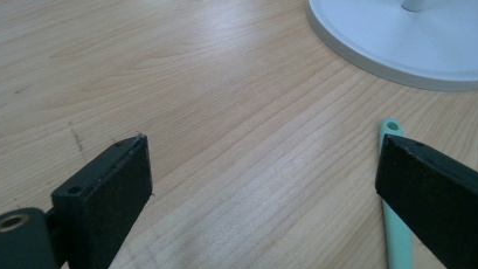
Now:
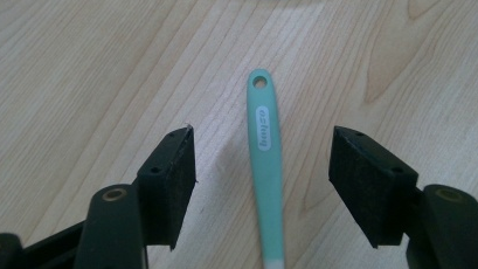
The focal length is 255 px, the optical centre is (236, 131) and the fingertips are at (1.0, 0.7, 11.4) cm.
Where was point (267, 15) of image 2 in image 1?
[394, 91]
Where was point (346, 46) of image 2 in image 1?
[458, 126]
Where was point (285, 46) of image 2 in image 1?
[409, 112]
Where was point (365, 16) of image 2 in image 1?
[471, 113]
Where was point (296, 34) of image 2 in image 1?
[416, 108]
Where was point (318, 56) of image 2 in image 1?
[435, 126]
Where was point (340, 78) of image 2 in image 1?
[455, 146]
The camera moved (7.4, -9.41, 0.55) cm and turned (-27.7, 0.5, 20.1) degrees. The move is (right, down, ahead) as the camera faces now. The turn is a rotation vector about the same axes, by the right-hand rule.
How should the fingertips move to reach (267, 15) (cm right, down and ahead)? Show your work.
Match in image 1: (394, 91)
Lens distortion: small
Corrected for the turn = (394, 91) rotated by (27.7, -0.5, -20.1) degrees = (382, -131)
Parallax in y = -131 - 15 = -146 px
Pixels from centre = -131 - 131 = -262 px
Depth = (focal length × move down - pixels from centre × move ahead) / parallax = (255 × (-9.41) - (-262) × 0.55) / (-146) = (-2399.55 - (-144.1)) / (-146) = -2255.45 / (-146) = 15.4 cm
Right of the camera = (x - centre x) × depth / focal length = (267 - 236) × 15.4 / 255 = 1.9 cm
Down from the camera = (y - centre y) × depth / focal length = (15 - 131) × 15.4 / 255 = -7.0 cm
From the fingertips = (right, down, depth) - fingertips = (1.9, -7.0, 15.4) - (1.0, 0.7, 11.4) = (0.9, -7.7, 4.0) cm
Would the fingertips close on that exact spot? no
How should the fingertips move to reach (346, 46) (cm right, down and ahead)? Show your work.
Match in image 1: (458, 126)
Lens distortion: small
Corrected for the turn = (458, 126) rotated by (27.7, -0.5, -20.1) degrees = (462, -107)
Parallax in y = -107 - 46 = -153 px
Pixels from centre = -107 - 131 = -238 px
Depth = (focal length × move down - pixels from centre × move ahead) / parallax = (255 × (-9.41) - (-238) × 0.55) / (-153) = (-2399.55 - (-130.9)) / (-153) = -2268.65 / (-153) = 14.8 cm
Right of the camera = (x - centre x) × depth / focal length = (346 - 236) × 14.8 / 255 = 6.4 cm
Down from the camera = (y - centre y) × depth / focal length = (46 - 131) × 14.8 / 255 = -4.9 cm
From the fingertips = (right, down, depth) - fingertips = (6.4, -4.9, 14.8) - (1.0, 0.7, 11.4) = (5.4, -5.6, 3.4) cm
Would the fingertips close on that exact spot? no
